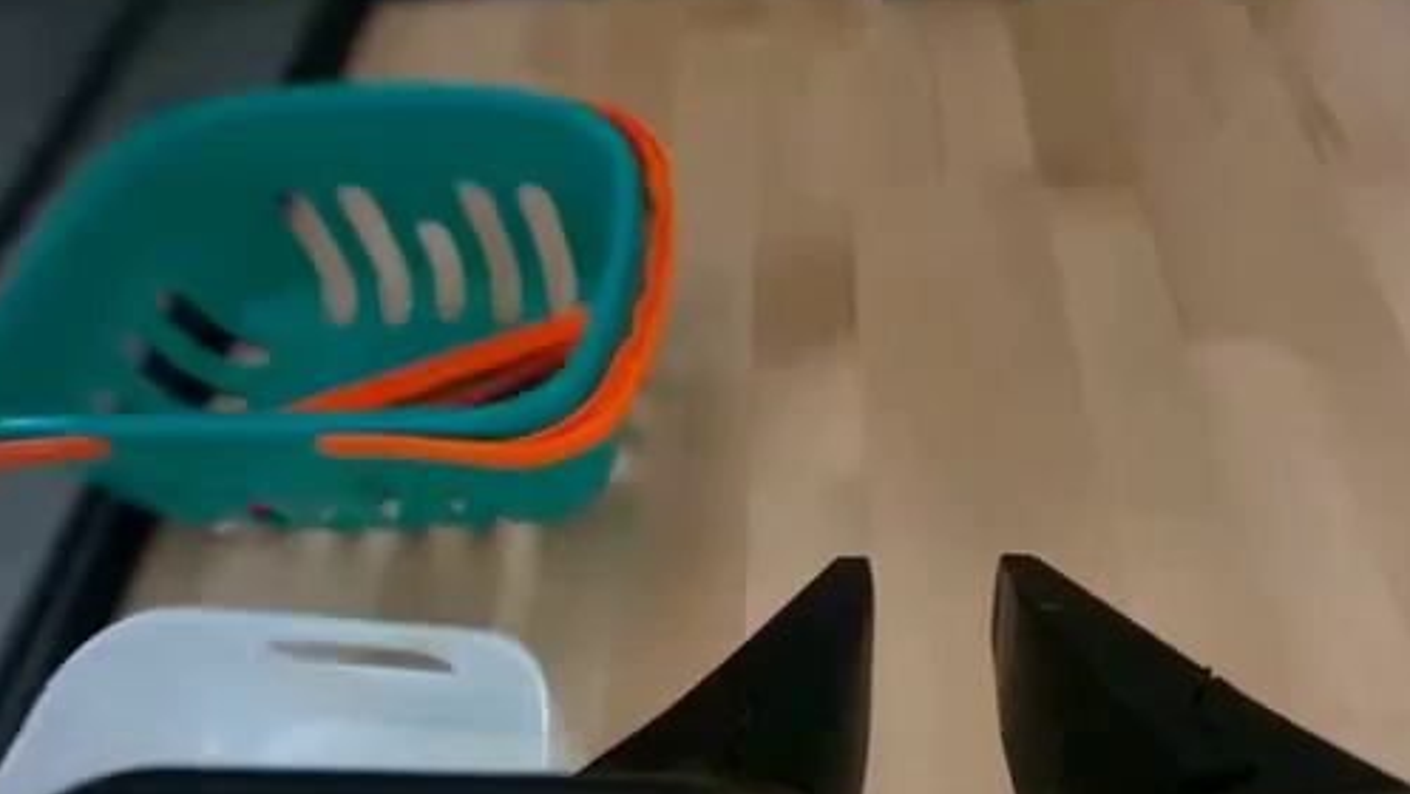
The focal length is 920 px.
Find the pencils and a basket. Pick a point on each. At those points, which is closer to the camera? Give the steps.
Pencils: pixel (469, 367), depth: about 37.9 cm
Basket: pixel (302, 469), depth: about 28.4 cm
Compare the depths: 28.4 < 37.9
Answer: basket
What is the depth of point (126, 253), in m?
0.338
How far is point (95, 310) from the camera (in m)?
0.328
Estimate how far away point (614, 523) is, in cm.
35.9
